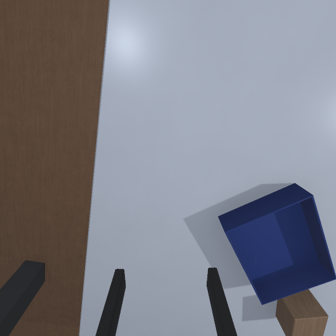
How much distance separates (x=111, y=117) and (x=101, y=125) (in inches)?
0.66

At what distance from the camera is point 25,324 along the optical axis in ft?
5.623

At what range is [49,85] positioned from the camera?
104.2 centimetres

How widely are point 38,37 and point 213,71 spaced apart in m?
1.152

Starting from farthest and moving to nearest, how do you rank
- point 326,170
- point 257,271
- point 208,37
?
1. point 257,271
2. point 326,170
3. point 208,37

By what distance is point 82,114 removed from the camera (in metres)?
1.095

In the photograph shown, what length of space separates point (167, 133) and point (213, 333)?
1.369ft

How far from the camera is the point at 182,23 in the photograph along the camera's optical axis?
0.207 metres

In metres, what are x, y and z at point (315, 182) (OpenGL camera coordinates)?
(0.212, -0.021, -0.273)

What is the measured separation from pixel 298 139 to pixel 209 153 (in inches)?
4.66

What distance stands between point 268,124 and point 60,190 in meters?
1.329

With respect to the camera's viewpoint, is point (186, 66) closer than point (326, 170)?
Yes

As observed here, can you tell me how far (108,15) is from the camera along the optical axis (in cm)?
20.4

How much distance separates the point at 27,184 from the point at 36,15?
0.931 meters

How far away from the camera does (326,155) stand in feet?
0.850

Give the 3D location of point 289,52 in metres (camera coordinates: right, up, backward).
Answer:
(0.137, 0.131, -0.216)

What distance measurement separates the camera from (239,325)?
1.250ft

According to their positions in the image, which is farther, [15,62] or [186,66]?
[15,62]

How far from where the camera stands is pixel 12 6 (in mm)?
923

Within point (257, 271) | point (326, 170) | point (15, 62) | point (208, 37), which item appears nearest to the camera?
point (208, 37)

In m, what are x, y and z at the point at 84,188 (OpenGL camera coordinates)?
(-0.545, -0.137, -1.256)

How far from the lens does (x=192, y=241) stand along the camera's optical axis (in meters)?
0.308
